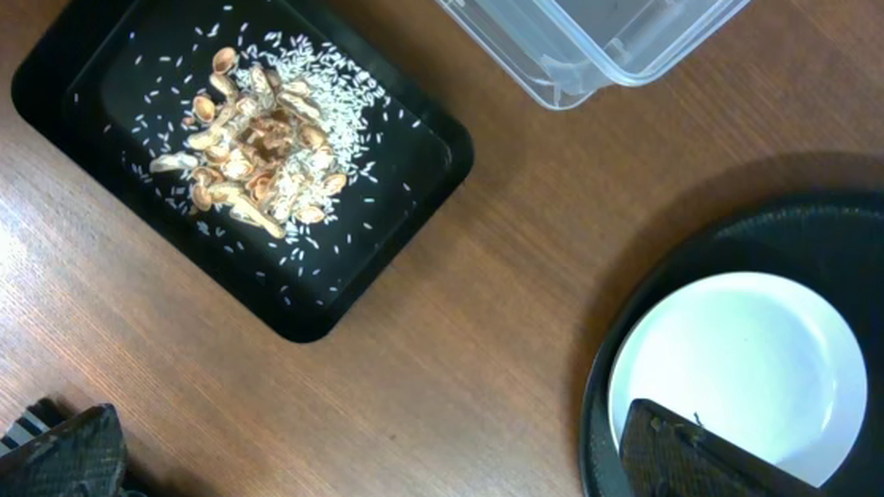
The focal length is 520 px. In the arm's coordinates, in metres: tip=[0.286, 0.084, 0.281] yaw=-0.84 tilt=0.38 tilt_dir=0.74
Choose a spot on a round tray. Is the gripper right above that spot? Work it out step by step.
Round tray: at (808, 238)
Where the gripper would land: (377, 266)
Error right in the image ≈ 0.319 m
Error up in the image ≈ 0.025 m
Image right, in the arm's axes = (cos(yaw), sin(yaw)) = (cos(-0.84), sin(-0.84)) = (0.667, -0.745)
Image up, in the arm's axes = (-sin(yaw), cos(yaw)) = (0.745, 0.667)
Move = error right * image right + error up * image up = 0.319 * (0.667, -0.745) + 0.025 * (0.745, 0.667) = (0.231, -0.221) m
Target = tip + move = (0.286, 0.084) + (0.231, -0.221) = (0.517, -0.137) m
Distance to move = sqrt(0.231^2 + (-0.221)^2) = 0.320 m
Lined up (within 0.02 m)? 0.320 >= 0.02, so no
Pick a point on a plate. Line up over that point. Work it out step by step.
Plate: at (741, 353)
Where the gripper would land: (377, 266)
Error right in the image ≈ 0.276 m
Error up in the image ≈ -0.064 m
Image right, in the arm's axes = (cos(yaw), sin(yaw)) = (cos(-0.84), sin(-0.84)) = (0.667, -0.745)
Image up, in the arm's axes = (-sin(yaw), cos(yaw)) = (0.745, 0.667)
Move = error right * image right + error up * image up = 0.276 * (0.667, -0.745) + (-0.064) * (0.745, 0.667) = (0.136, -0.248) m
Target = tip + move = (0.286, 0.084) + (0.136, -0.248) = (0.422, -0.164) m
Distance to move = sqrt(0.136^2 + (-0.248)^2) = 0.283 m
Lined up to begin with (within 0.02 m)? 0.283 >= 0.02, so no
